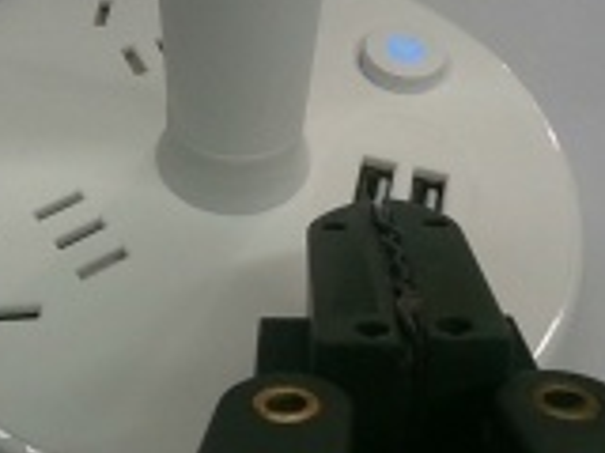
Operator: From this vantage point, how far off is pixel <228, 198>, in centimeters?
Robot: Somewhere near 12 centimeters.
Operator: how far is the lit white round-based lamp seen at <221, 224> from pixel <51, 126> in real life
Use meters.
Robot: I get 0.03 meters.
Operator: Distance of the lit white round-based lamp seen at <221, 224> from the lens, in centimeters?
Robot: About 12 centimeters from the camera.
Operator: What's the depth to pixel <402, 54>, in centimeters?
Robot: I'd estimate 15 centimeters.
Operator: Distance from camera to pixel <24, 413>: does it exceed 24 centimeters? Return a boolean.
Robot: False
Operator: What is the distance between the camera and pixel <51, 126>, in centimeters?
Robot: The camera is 13 centimeters from pixel <51, 126>.
